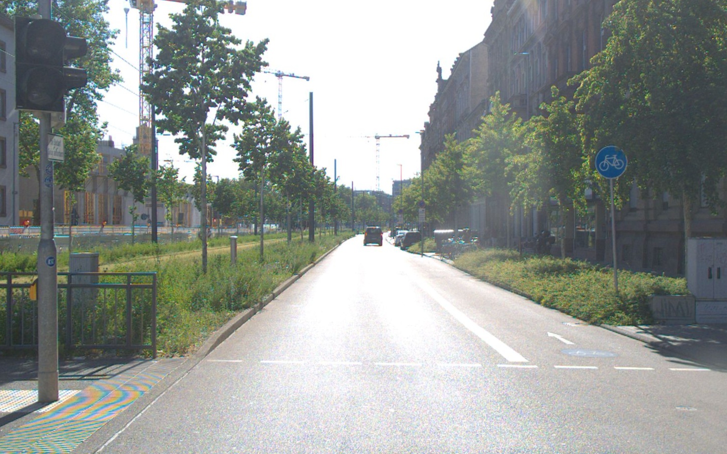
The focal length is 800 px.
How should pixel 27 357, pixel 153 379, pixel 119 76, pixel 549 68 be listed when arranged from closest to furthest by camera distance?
pixel 153 379 → pixel 27 357 → pixel 549 68 → pixel 119 76

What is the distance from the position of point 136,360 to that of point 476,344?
4576mm

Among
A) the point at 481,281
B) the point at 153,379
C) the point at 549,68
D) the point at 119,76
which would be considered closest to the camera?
the point at 153,379

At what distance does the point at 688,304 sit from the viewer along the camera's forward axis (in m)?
14.3

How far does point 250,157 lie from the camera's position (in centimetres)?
2611

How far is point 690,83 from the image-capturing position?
1536 cm

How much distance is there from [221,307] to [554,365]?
6.49 meters

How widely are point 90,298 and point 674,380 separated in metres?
7.74

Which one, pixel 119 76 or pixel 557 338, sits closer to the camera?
pixel 557 338

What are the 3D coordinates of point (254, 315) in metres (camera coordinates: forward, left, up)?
(14.15, 1.93, -1.50)

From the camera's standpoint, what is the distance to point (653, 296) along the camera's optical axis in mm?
14334

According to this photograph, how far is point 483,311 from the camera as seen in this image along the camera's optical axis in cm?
1626

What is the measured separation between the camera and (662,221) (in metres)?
28.7

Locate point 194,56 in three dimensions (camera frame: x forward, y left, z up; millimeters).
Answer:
(16416, 3459, 3318)

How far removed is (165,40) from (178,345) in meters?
7.77

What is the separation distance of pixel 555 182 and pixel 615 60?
1044 centimetres

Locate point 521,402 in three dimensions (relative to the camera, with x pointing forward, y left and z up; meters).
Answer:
(7.35, -1.45, -1.54)

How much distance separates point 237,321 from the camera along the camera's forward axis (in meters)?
12.3

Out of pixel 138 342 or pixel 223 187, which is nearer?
pixel 138 342

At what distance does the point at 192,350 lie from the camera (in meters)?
10.0

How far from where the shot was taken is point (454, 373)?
8.78 meters

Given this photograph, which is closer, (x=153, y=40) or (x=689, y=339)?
(x=689, y=339)

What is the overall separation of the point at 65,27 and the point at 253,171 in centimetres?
1975
